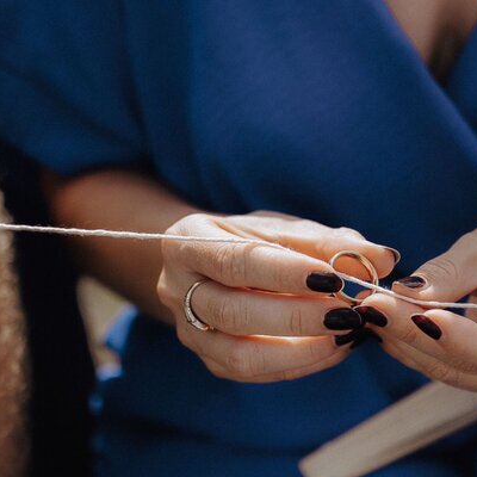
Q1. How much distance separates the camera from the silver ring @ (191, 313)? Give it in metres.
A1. Its depth is about 0.535 m.

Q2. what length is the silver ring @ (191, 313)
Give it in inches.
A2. That's around 0.8 in.

